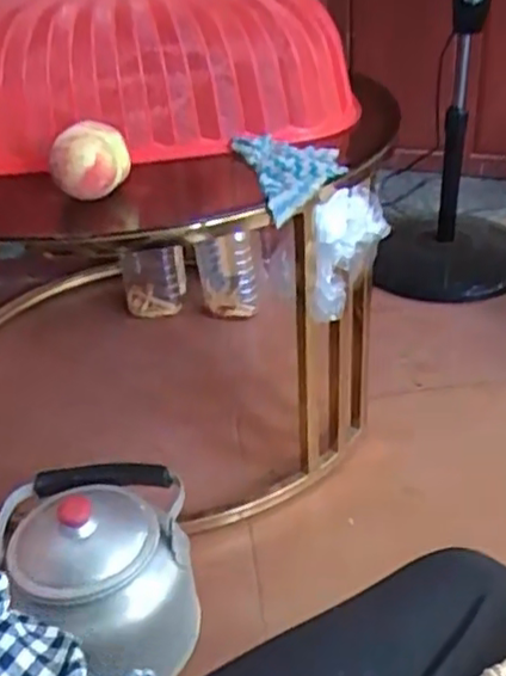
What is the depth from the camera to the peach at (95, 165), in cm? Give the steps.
Edges: (48, 160), (131, 160)
Real size parallel to the image plane ≈ 8.9 cm
Size in the image = 131 − 48 = 83 px
Focal length ≈ 750 px
Distance = focal length × real size / size in the image = 750 × 8.9 / 83 = 80.4 cm
